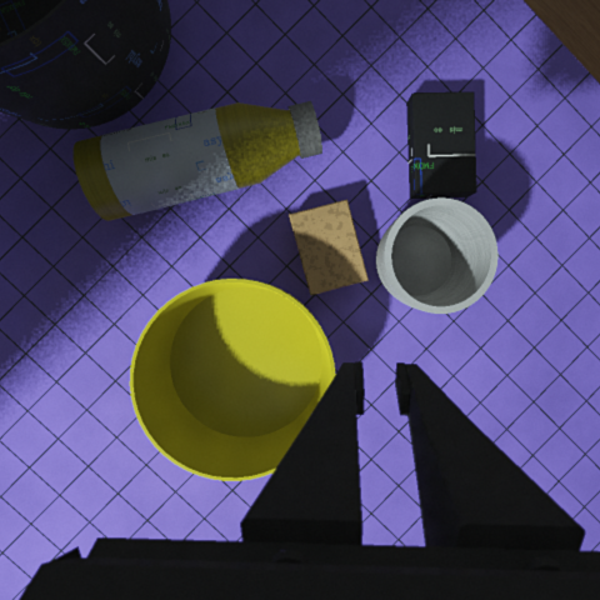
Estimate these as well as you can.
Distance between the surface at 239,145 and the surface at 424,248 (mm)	128
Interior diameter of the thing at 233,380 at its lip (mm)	103
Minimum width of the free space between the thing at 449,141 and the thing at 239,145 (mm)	56
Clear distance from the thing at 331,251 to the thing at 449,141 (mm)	42
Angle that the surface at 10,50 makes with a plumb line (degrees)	2
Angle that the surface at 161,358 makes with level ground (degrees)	84
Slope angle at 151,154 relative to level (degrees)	0
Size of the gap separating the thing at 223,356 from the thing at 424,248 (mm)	43
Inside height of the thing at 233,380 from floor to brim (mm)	55
